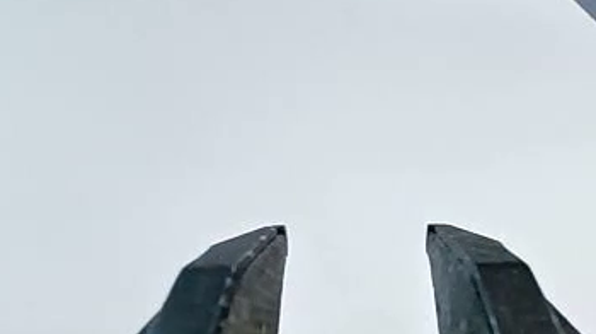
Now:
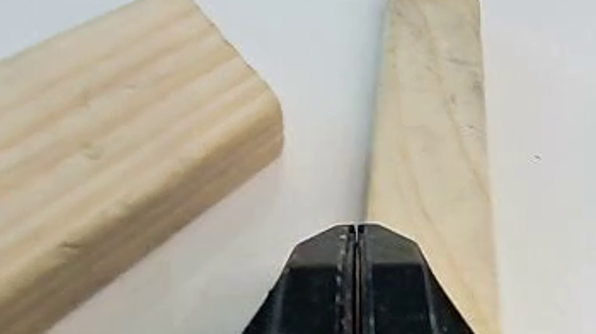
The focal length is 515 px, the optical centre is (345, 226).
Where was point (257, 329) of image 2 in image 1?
on the gripper
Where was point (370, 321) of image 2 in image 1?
on the gripper
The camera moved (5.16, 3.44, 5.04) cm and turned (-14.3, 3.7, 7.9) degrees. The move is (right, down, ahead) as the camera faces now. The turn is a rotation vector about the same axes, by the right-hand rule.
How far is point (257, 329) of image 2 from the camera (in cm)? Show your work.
Same point in image 1: it moves with the camera, so can't triangulate
Estimated depth ≈ 6.7 cm
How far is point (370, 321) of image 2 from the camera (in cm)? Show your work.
Same point in image 1: it moves with the camera, so can't triangulate
Estimated depth ≈ 6.6 cm
